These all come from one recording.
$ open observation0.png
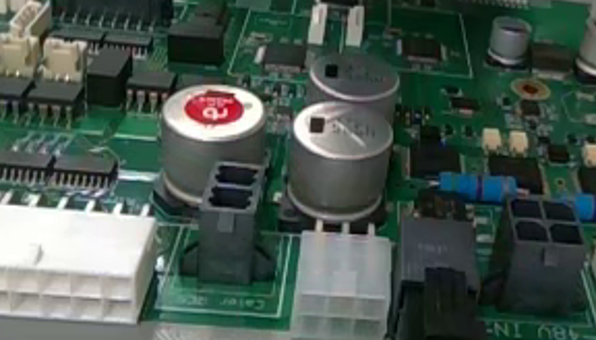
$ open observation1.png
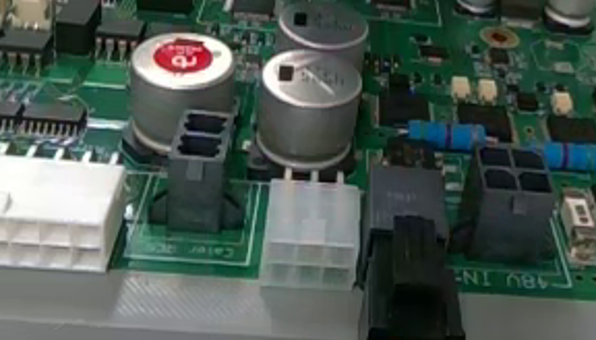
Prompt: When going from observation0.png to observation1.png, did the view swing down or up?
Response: down

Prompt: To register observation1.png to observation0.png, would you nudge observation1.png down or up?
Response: down

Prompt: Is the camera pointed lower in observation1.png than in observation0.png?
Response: yes

